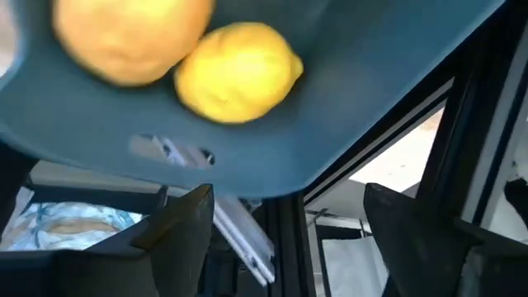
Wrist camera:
<question>How far is the blue tray near (331, 98) displaced vertically from the end effector's aim, in the end effector frame? Measure in centimeters. Just the number. Count up as positive.</question>
<answer>+3.0</answer>
<question>The blue tray near (331, 98) sideways from the fingers: how far? Measure in centimeters. Just the number. Use signs: + is right.</question>
<answer>+2.4</answer>
<question>At what distance from the camera does the blue tray near (331, 98) appear? Measure in centimeters. Just the number.</question>
<answer>14.6</answer>
